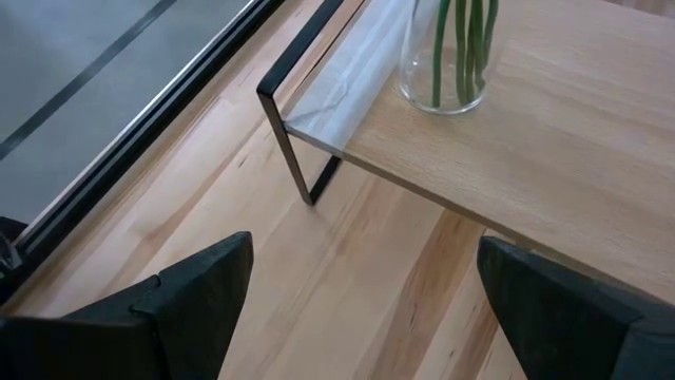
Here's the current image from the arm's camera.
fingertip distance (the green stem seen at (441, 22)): 135 mm
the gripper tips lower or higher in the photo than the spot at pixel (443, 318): higher
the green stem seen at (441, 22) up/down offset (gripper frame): up by 78 mm
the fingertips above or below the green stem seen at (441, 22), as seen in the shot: below
